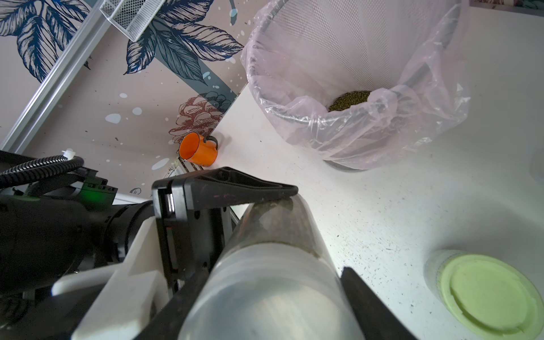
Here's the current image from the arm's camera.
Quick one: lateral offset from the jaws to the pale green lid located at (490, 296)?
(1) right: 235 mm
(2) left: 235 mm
1
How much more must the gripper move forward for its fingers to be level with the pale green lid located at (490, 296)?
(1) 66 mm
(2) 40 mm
1
